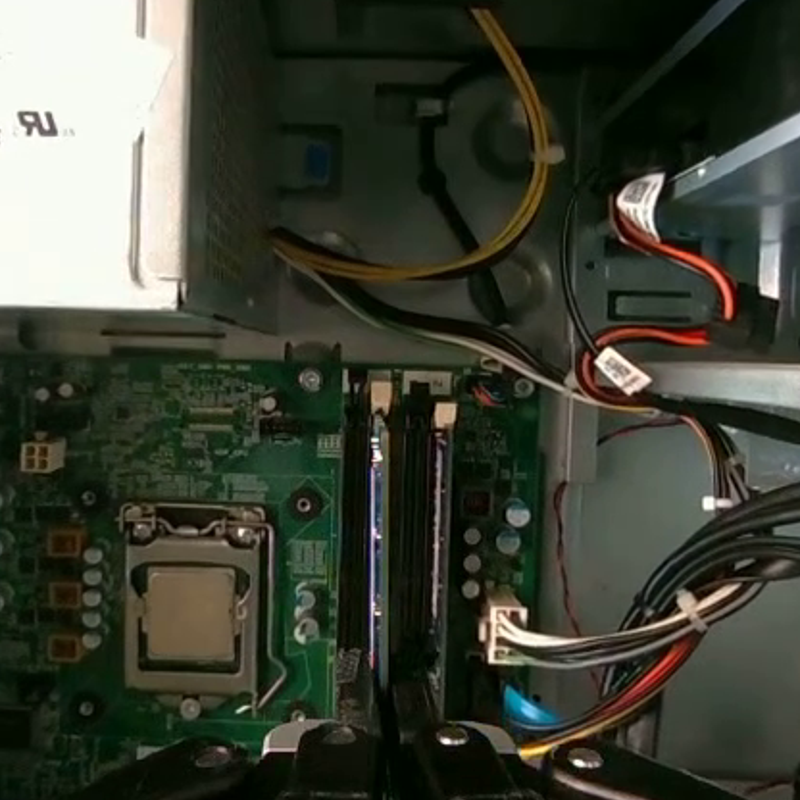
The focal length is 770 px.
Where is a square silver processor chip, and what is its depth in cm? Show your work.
Pixel: (189, 600)
Edges: (189, 566), (189, 662)
Size in the image = 662 - 566 = 96 px
True size ≈ 3.3 cm
Distance from the camera = focal length * true size / size in the image = 770 * 3.3 / 96 = 26.5 cm
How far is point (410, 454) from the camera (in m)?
0.25
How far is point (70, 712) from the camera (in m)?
0.27
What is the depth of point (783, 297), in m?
0.26
